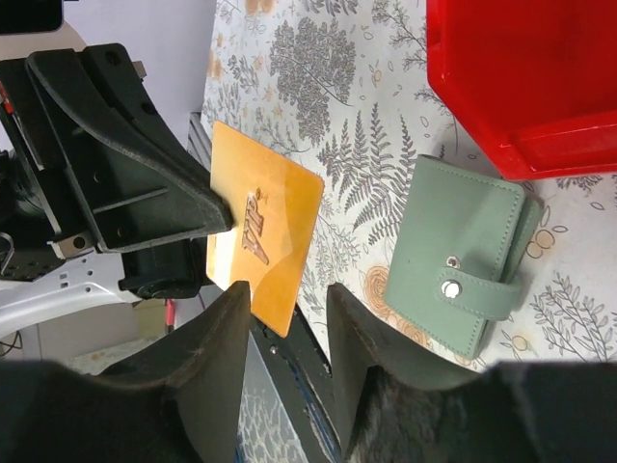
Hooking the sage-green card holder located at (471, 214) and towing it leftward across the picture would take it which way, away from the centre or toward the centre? toward the centre
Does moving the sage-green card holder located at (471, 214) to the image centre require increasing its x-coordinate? no
